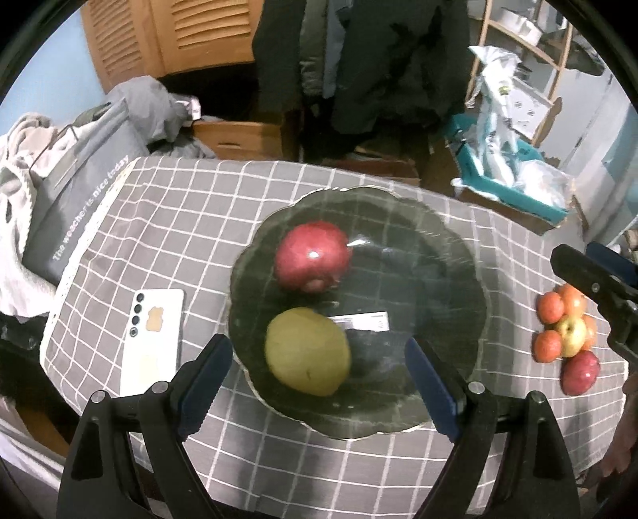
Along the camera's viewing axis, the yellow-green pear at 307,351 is 17.4 cm out.
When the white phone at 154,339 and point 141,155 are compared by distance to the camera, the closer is the white phone at 154,339.
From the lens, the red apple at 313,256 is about 20.8 cm away.
